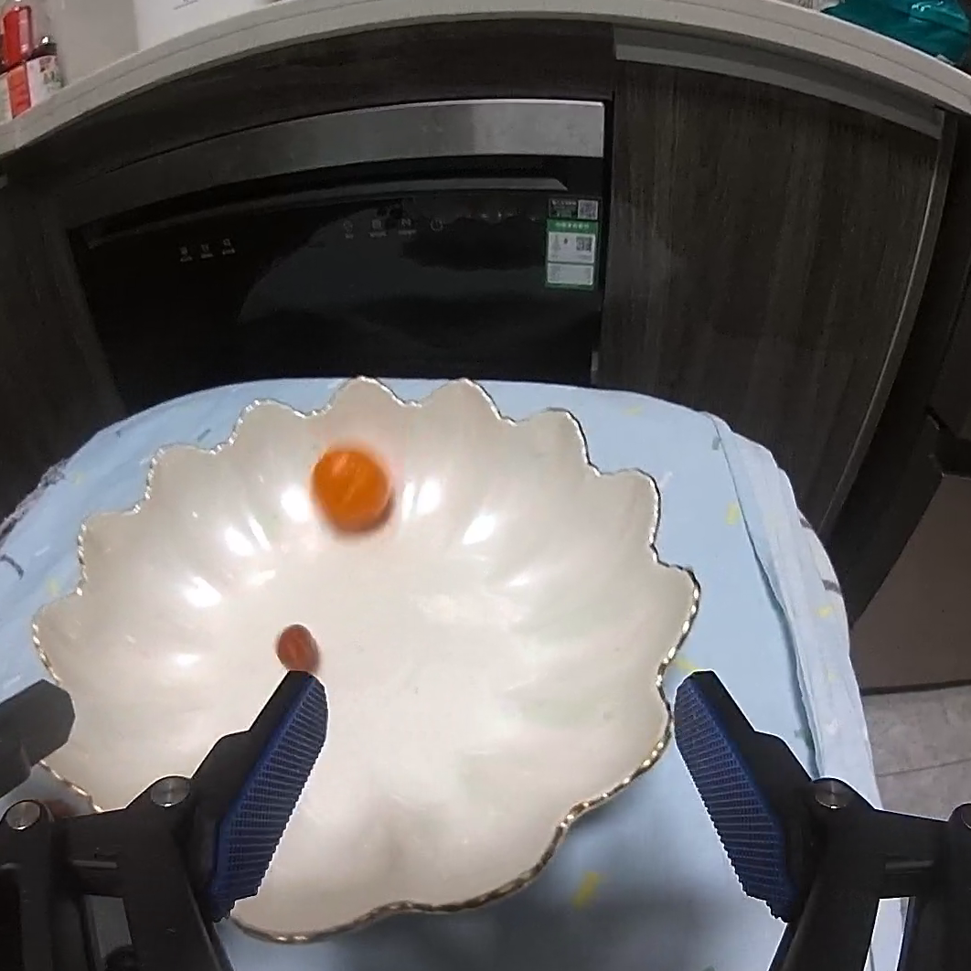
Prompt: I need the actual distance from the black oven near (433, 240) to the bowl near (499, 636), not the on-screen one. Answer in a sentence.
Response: My estimate is 14.3 in.

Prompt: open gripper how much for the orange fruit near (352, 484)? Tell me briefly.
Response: Maybe 1.7 in.

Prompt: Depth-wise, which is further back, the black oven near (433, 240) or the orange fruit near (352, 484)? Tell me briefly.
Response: Looks like the black oven.

